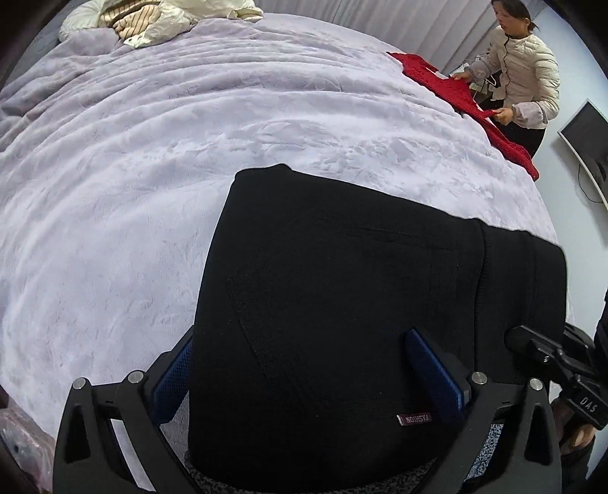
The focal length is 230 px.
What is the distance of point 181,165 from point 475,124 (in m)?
0.73

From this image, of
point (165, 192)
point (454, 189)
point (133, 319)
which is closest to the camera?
point (133, 319)

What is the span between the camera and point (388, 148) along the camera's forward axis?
25.8cm

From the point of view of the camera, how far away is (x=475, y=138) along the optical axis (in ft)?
1.32

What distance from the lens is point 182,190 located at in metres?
0.16

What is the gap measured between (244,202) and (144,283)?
0.08 meters

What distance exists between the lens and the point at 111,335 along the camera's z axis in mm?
101

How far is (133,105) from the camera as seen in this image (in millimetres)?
190

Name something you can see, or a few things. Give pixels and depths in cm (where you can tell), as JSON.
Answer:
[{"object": "lilac plush bedspread", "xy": [189, 151], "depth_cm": 17.9}, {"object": "small red label", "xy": [415, 419]}, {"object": "pale puffer jacket", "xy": [528, 68]}, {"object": "red knitted garment", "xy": [456, 87], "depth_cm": 69.2}, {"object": "folded black fabric pants", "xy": [342, 304]}]

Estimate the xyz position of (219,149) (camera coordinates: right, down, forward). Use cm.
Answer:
(-7.8, -10.2, 19.1)

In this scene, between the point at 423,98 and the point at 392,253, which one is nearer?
the point at 392,253

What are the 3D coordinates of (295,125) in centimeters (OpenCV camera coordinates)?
(-1.0, -15.2, 23.4)

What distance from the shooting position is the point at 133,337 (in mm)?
106

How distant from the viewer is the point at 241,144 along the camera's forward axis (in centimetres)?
20.1

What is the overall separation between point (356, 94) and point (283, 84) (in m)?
0.13

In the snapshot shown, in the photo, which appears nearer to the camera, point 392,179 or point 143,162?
point 143,162

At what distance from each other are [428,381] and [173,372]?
0.10 metres

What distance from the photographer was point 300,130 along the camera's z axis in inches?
9.14
